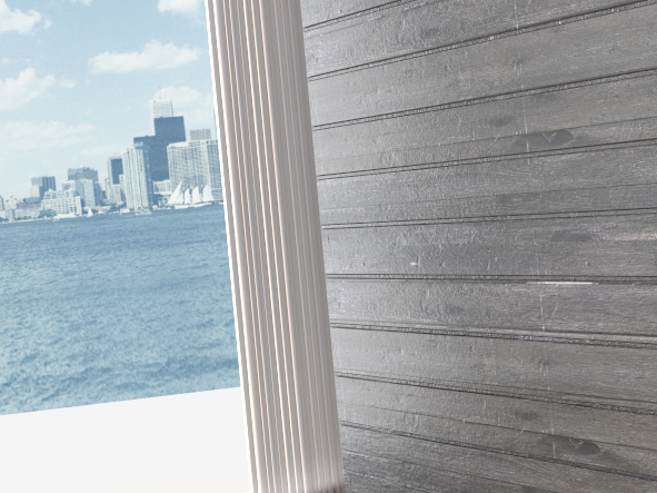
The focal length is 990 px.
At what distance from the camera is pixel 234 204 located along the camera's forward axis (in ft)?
9.73

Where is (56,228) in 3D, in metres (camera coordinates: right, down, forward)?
(-8.59, -0.56, 30.53)

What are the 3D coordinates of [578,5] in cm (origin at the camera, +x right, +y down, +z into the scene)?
(48, -46, 193)

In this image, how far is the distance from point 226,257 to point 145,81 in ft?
20.4

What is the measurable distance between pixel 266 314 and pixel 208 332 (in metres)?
29.1

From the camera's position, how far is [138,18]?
101ft

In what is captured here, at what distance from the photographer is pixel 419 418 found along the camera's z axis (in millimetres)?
2352

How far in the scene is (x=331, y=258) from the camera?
252 cm

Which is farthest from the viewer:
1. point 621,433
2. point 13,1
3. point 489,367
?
point 13,1

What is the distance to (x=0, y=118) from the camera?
98.5 feet

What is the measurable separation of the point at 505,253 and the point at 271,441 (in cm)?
121

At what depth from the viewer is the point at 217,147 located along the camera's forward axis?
104 ft

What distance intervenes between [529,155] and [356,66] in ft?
1.75

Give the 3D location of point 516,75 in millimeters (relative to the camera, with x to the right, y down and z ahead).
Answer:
(383, -351, 2052)

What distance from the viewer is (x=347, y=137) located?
243cm

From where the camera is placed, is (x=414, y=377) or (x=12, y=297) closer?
(x=414, y=377)

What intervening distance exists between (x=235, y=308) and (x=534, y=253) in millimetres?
1135

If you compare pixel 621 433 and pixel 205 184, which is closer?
pixel 621 433

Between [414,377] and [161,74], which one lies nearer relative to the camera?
[414,377]

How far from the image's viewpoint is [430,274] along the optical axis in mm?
2278

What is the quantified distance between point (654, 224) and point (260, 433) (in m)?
1.49

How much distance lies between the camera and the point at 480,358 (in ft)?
7.22

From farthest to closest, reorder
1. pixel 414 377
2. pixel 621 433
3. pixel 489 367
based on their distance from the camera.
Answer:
pixel 414 377, pixel 489 367, pixel 621 433
